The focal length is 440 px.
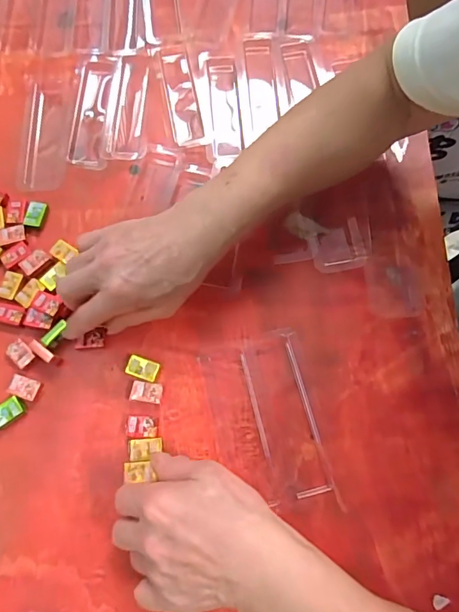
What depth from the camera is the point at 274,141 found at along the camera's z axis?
34.7cm

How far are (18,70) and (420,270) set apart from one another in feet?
1.528

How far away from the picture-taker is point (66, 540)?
334mm

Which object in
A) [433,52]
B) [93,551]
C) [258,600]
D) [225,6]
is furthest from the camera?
[225,6]

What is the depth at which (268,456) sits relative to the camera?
1.146ft

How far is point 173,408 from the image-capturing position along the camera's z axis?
364mm

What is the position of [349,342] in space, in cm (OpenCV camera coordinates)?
(10.4, 3.3, 37.8)

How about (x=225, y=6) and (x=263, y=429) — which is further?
(x=225, y=6)

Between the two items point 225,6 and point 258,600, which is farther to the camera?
point 225,6

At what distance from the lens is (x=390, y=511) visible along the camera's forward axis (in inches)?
13.14

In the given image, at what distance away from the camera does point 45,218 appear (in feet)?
1.381

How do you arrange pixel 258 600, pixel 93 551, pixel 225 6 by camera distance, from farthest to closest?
pixel 225 6
pixel 93 551
pixel 258 600

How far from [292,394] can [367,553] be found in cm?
12.9

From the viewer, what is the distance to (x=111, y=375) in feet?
1.226

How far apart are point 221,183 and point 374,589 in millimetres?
323

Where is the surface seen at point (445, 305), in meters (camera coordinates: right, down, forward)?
(0.191, 0.001, 0.386)

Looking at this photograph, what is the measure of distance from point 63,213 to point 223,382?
0.737 feet

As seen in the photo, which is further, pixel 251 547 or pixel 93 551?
pixel 93 551

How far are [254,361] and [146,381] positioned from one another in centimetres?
9.2

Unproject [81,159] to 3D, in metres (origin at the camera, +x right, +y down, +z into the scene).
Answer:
(-0.145, -0.142, 0.435)

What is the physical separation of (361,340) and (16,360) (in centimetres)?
29.5

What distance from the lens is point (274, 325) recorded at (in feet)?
1.248

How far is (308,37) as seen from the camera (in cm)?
48.5
